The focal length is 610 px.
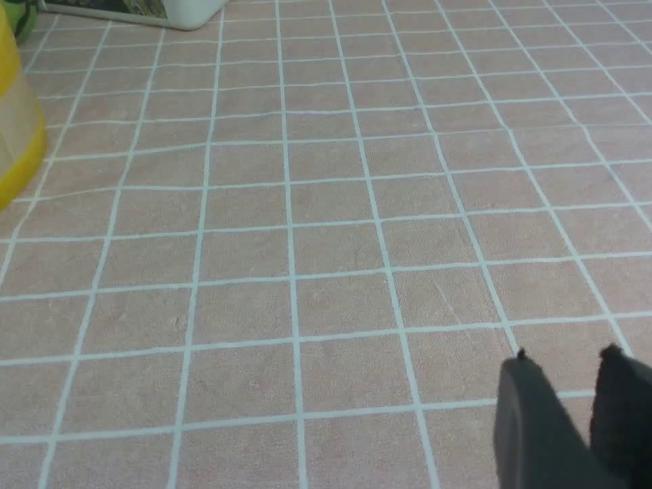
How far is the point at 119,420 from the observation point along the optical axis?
24.8 cm

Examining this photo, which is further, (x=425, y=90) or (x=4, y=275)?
(x=425, y=90)

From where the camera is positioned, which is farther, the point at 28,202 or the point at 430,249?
the point at 28,202

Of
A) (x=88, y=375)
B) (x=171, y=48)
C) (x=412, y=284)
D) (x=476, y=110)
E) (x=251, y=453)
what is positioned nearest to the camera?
(x=251, y=453)

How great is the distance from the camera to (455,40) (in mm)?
504

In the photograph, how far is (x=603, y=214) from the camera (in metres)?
0.335

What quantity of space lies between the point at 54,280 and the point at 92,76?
0.223 m

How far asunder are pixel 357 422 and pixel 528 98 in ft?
0.936

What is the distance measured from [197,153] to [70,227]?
3.62 inches

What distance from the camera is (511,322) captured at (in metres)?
0.280

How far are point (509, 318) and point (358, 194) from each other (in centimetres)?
11.6

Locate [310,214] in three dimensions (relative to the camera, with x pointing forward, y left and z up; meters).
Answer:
(0.341, 0.008, 0.016)

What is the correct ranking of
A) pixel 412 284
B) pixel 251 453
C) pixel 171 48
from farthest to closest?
pixel 171 48 > pixel 412 284 > pixel 251 453

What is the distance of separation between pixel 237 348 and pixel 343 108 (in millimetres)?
215

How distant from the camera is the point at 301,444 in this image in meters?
0.237

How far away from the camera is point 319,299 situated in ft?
0.963

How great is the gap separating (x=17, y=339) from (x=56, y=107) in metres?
0.215

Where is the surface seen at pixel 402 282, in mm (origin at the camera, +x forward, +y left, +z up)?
(300, -37, -19)

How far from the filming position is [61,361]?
0.884 ft

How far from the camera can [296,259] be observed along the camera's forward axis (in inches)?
12.37

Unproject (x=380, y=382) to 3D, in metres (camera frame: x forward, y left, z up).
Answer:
(0.258, -0.023, -0.058)

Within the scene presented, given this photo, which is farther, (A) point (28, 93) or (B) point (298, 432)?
(A) point (28, 93)

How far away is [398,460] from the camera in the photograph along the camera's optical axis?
231mm
